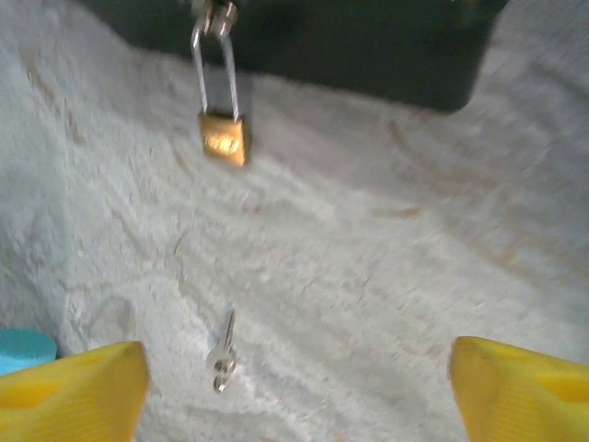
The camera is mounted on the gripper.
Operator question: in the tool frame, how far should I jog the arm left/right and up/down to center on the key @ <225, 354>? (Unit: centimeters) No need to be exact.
4 left and 8 down
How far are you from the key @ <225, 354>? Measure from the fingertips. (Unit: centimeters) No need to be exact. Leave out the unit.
12
